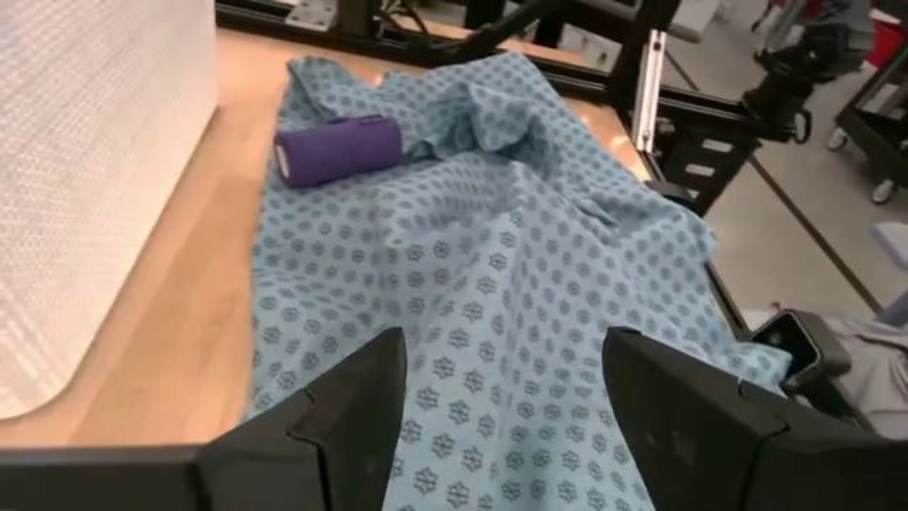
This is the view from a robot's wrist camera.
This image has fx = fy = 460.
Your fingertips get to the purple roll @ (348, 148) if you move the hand 10.3 cm to the left, 1.3 cm up and 29.5 cm forward.
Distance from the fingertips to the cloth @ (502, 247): 13.2 cm.
